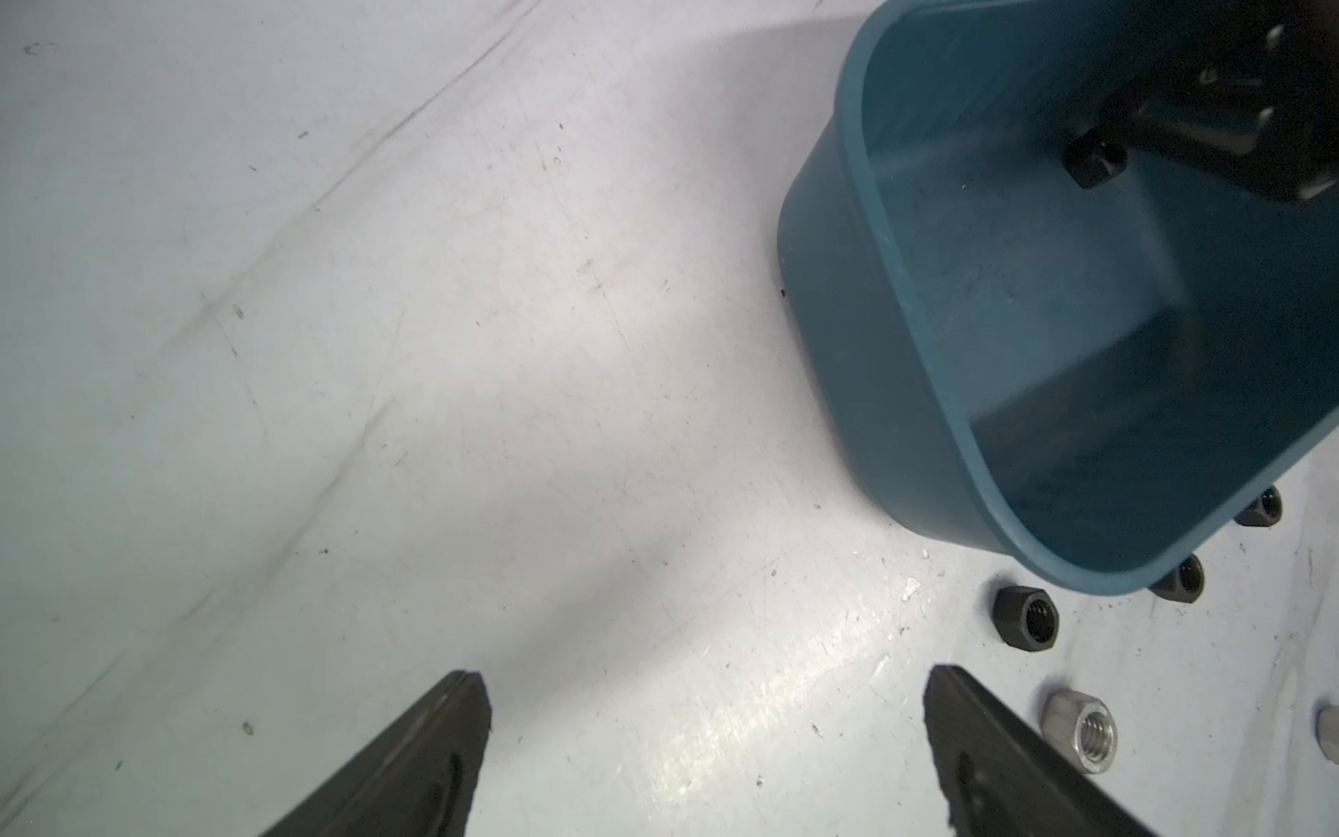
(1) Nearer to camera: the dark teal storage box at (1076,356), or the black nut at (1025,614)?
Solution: black nut
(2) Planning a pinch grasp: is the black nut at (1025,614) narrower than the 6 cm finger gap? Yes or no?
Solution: Yes
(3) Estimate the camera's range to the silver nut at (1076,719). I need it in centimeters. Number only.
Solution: 18.4
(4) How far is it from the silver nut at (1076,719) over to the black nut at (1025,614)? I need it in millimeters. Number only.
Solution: 48
